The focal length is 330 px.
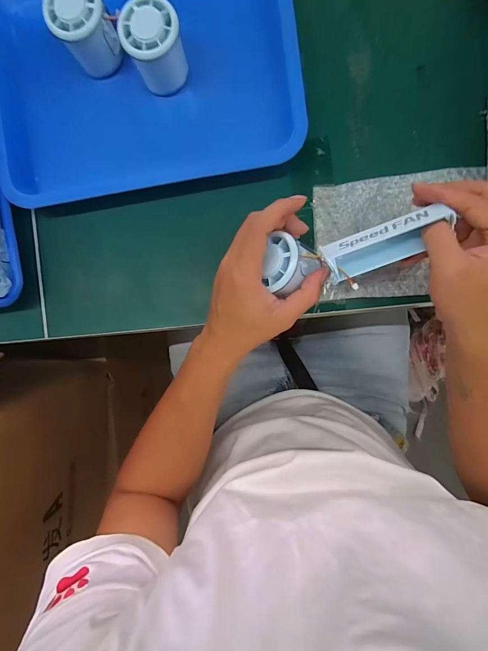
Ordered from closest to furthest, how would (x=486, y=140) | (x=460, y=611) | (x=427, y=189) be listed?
(x=460, y=611) < (x=427, y=189) < (x=486, y=140)

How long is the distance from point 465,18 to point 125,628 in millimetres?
595

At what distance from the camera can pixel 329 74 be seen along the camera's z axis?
0.349 metres

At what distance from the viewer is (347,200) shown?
350mm

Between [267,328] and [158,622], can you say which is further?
[267,328]

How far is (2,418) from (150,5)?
461 mm

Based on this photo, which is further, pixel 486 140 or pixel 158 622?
pixel 486 140

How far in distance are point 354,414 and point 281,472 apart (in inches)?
6.22

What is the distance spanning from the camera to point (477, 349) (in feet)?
0.904

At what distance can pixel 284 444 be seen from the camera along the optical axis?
36.3 cm

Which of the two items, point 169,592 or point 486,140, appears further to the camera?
point 486,140

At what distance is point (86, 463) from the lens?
0.570 m

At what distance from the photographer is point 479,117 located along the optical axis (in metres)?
0.345

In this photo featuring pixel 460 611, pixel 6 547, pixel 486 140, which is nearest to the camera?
pixel 460 611

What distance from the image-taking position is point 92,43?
12.92 inches

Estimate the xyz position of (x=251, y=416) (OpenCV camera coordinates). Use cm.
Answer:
(1.0, 12.4, 44.1)

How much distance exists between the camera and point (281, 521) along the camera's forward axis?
0.252 m

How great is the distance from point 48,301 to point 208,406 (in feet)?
0.758

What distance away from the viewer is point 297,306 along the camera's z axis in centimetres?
29.2

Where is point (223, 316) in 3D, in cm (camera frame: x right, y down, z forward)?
(-1.9, -0.7, 28.9)

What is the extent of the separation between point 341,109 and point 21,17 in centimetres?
37.6

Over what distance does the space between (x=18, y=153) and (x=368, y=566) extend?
0.510m

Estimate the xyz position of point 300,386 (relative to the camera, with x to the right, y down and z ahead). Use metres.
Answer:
(0.081, 0.089, 0.470)
